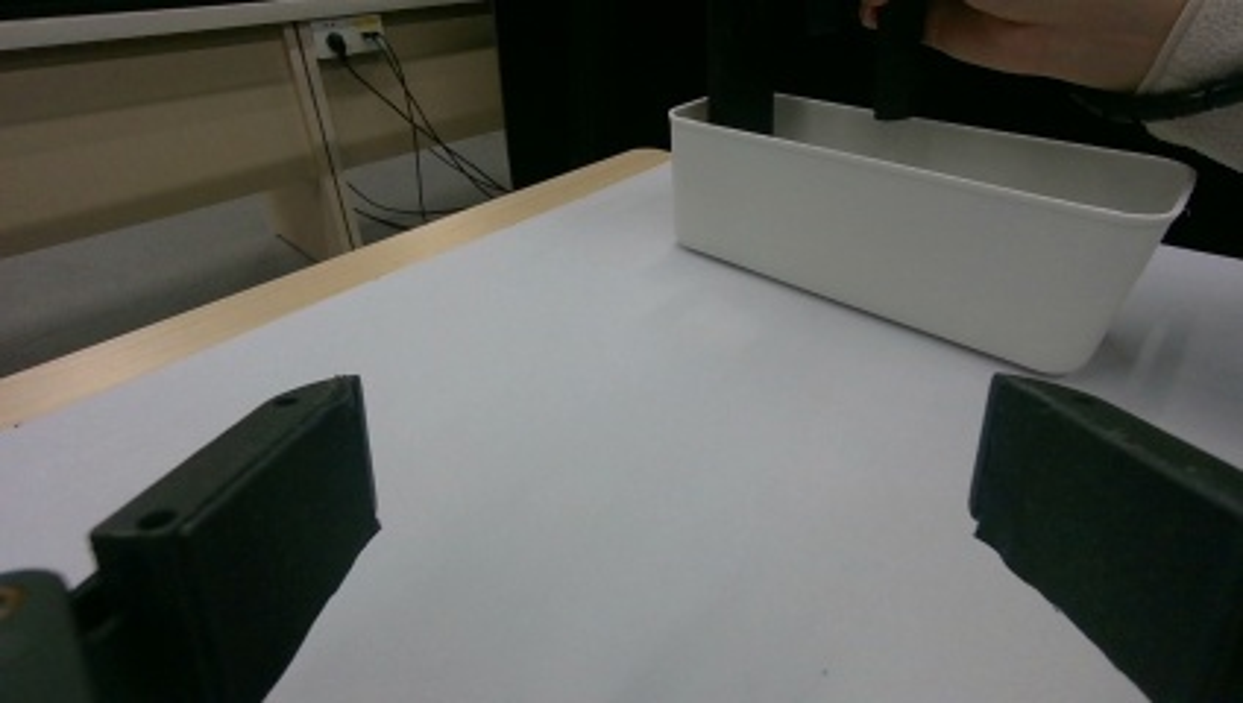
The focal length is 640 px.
how long is the thing, the white bin at column 907, row 250 Roughly 25.7 cm at its longest.
Give me the range from the camera to the white bin at column 907, row 250. 34.7 cm or so.
